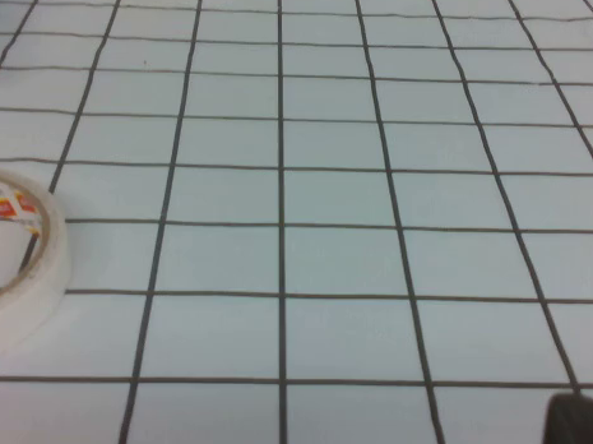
Query: Depth reading at pixel [60, 33]? No need to be exact. Tell me briefly.
Result: I'd say 43 centimeters.
Query: What's the z-distance of pixel [542, 236] from the camera? No need to be exact. Tell me briefly.
Result: Somewhere near 32 centimeters.
Query: Work out how far pixel [573, 421] is from the camera's viewpoint. No need to be exact. Tell me briefly.
Result: I'd estimate 10 centimeters.
Query: Pixel [37, 125] — depth? No need to be exact. Tell me briefly.
Result: Roughly 36 centimeters from the viewpoint.
